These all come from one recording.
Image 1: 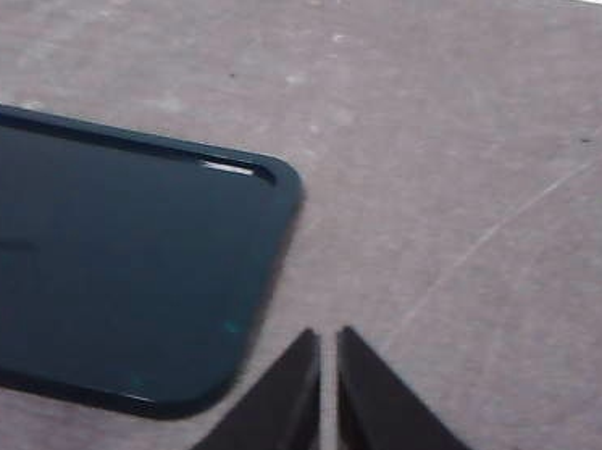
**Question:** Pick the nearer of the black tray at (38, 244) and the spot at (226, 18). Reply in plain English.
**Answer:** Comparing the black tray at (38, 244) with the spot at (226, 18), the nearer to the camera is the black tray at (38, 244).

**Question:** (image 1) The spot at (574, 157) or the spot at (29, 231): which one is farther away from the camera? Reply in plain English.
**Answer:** As for the spot at (574, 157) and the spot at (29, 231), the farther away is the spot at (574, 157).

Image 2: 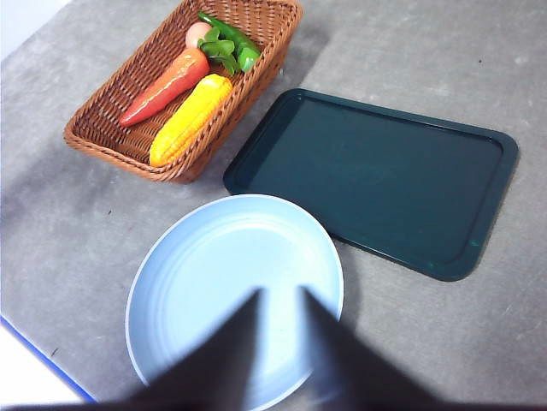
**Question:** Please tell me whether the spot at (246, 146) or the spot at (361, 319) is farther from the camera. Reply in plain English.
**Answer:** Checking the spot at (246, 146) against the spot at (361, 319), the farther from the camera turns out to be the spot at (246, 146).

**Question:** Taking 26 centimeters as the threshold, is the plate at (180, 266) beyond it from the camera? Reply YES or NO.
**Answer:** YES.

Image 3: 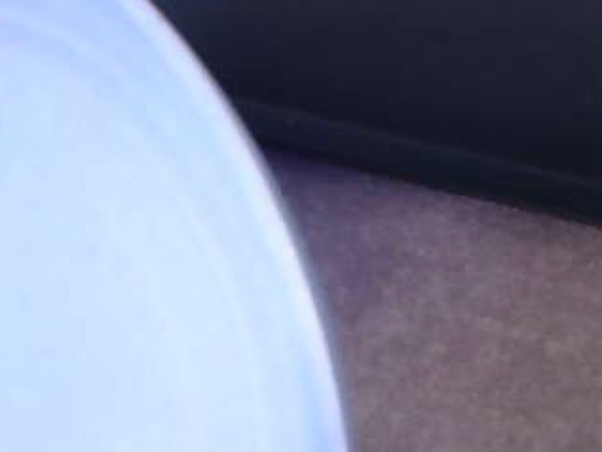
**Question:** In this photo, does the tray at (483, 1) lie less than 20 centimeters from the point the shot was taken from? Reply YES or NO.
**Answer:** NO.

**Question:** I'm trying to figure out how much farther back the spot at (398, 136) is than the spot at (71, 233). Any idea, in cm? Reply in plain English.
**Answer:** Seen from the camera, the spot at (398, 136) lies further off than the spot at (71, 233) by about 10.9 centimeters.

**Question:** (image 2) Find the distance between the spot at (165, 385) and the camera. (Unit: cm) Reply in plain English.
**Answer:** The estimated depth of the spot at (165, 385) from the camera is 7.0 centimeters.

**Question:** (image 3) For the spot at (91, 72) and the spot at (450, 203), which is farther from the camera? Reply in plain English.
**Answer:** Between the spot at (91, 72) and the spot at (450, 203), the more distant from the lens is the spot at (450, 203).

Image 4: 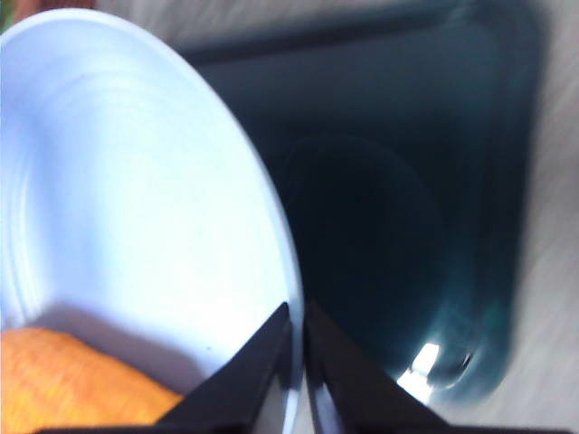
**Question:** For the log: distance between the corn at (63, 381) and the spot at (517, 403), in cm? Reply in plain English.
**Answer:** The spot at (517, 403) lies at a distance from the corn at (63, 381) of about 16.7 centimeters.

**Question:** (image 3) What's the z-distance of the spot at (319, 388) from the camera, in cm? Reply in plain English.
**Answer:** In camera coordinates, the spot at (319, 388) has a depth of 11.0 centimeters.

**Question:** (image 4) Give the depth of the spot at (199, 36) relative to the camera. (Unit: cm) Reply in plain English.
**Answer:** The camera sees the spot at (199, 36) at a depth of 24.8 centimeters.

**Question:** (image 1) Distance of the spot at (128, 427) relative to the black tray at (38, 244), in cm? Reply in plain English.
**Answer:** Going straight from the black tray at (38, 244) to the spot at (128, 427) covers 10.0 centimeters.

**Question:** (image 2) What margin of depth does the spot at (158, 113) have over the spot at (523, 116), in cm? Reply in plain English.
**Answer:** The extra depth of the spot at (158, 113) over the spot at (523, 116) is 12.8 centimeters.

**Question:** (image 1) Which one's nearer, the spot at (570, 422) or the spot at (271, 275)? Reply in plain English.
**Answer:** Out of the spot at (570, 422) and the spot at (271, 275), closest to the camera is the spot at (570, 422).

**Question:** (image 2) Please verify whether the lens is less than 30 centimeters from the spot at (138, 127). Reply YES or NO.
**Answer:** NO.

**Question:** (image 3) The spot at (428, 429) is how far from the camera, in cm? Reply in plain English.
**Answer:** The estimated depth of the spot at (428, 429) from the camera is 24.8 centimeters.

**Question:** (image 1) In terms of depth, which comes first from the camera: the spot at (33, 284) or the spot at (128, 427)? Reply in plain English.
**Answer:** Of the spot at (33, 284) and the spot at (128, 427), the lower depth value goes to the spot at (128, 427).

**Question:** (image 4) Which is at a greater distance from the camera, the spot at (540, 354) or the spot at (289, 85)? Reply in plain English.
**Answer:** Measured from the camera, the farther of the spot at (540, 354) and the spot at (289, 85) is the spot at (289, 85).

